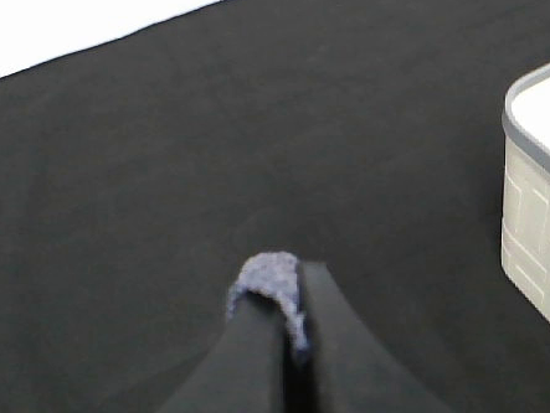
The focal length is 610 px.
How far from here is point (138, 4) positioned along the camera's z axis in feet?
3.232

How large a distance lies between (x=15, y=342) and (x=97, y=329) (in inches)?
3.37

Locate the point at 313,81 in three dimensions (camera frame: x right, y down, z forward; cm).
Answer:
(5.4, -17.6, 84.5)

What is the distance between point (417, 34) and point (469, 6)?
0.326ft

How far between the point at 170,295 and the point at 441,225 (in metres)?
0.297

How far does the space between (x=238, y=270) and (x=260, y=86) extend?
306mm

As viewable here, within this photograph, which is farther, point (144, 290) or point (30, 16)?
point (30, 16)

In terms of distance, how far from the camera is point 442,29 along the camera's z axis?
0.873 metres

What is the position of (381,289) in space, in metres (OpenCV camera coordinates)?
(0.107, 0.083, 0.625)

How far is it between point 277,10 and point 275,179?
0.368 metres

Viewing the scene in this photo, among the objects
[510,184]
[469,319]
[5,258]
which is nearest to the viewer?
[510,184]

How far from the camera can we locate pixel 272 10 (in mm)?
974

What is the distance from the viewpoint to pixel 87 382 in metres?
0.613

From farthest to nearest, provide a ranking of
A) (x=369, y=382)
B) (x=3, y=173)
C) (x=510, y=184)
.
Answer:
(x=3, y=173) > (x=510, y=184) > (x=369, y=382)

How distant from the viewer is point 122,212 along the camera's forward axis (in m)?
0.743

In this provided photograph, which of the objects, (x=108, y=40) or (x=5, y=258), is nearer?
(x=5, y=258)

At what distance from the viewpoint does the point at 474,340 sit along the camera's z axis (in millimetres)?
577

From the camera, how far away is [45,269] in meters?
0.707

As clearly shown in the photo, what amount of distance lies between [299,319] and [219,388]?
2.3cm

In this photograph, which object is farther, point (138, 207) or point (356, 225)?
point (138, 207)

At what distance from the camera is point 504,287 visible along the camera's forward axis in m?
0.605

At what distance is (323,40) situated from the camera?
90.2 cm

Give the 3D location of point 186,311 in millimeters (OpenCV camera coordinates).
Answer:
(-90, 107, 644)
